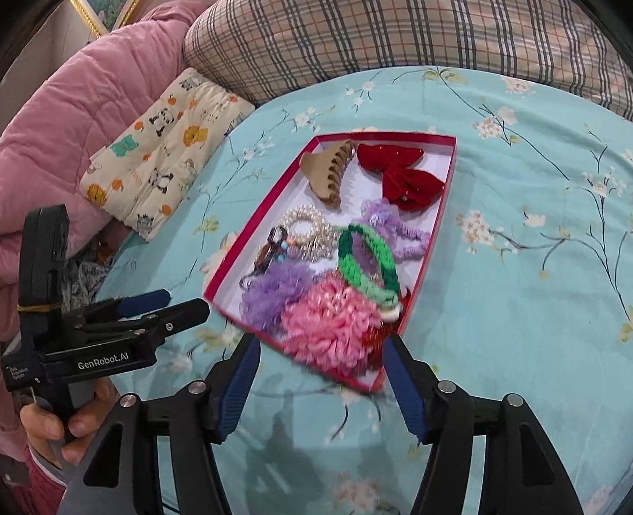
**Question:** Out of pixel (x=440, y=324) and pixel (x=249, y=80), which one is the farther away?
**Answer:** pixel (x=249, y=80)

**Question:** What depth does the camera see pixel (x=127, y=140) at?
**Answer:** about 40.5 cm

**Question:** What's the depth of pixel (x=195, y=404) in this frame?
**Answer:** about 6.4 cm

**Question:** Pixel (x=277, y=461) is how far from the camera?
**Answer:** about 15.0 cm

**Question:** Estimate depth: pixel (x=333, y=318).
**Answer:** about 17.7 cm

